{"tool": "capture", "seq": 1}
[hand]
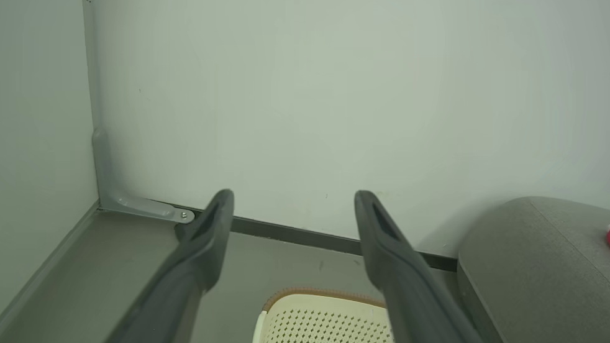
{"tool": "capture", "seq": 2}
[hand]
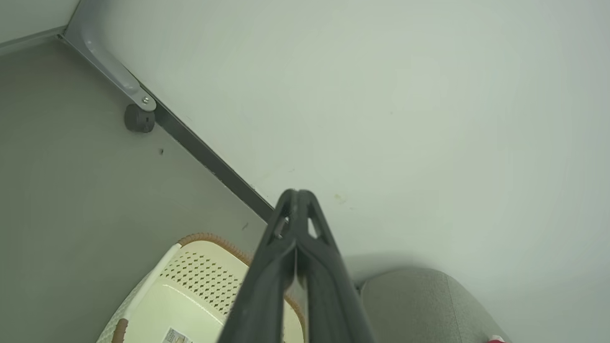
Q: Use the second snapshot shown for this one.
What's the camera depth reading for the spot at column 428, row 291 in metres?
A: 0.689 meters.
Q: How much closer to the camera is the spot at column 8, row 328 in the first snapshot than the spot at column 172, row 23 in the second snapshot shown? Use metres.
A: 0.156 meters.
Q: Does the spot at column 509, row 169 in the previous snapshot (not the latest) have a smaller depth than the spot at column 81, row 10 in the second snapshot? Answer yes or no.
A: No.
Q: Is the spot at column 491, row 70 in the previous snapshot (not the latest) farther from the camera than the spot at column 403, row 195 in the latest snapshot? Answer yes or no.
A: No.
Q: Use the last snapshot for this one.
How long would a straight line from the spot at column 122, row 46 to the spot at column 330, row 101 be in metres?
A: 0.452 meters.
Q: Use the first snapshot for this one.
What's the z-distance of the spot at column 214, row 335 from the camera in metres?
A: 0.559 meters.
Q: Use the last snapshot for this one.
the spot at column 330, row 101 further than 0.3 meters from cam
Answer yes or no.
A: Yes.
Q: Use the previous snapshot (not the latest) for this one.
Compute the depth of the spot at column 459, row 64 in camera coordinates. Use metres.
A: 0.600 meters.
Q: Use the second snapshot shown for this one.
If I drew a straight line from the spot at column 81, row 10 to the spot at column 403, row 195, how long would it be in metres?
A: 0.749 meters.
